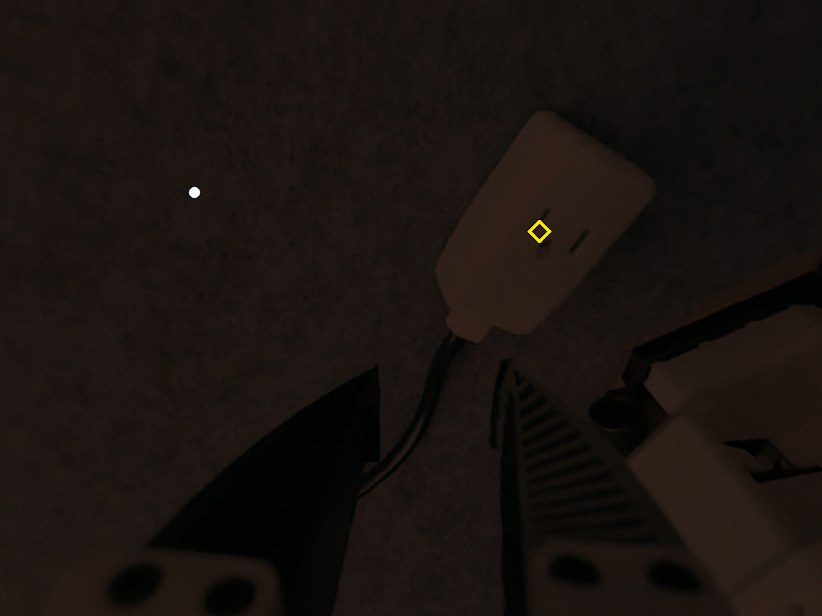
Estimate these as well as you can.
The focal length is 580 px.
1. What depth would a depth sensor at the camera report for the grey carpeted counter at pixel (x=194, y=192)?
13.3 centimetres
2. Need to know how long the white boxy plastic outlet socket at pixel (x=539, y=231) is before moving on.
5.7 centimetres
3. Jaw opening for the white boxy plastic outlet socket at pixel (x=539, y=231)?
3.2 centimetres
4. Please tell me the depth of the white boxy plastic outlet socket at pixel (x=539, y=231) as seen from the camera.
13.1 centimetres
